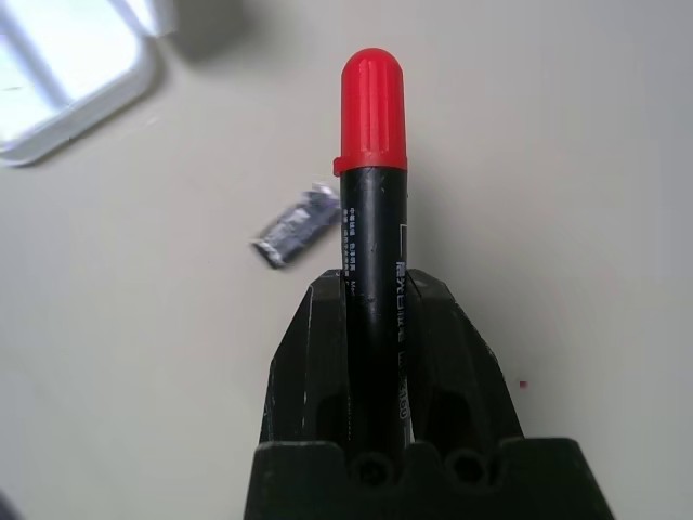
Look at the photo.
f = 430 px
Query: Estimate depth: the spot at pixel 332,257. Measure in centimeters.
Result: 20.2 centimeters
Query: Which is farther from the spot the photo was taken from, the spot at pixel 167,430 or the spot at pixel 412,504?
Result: the spot at pixel 167,430
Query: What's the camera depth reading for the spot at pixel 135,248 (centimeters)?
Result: 19.3 centimeters
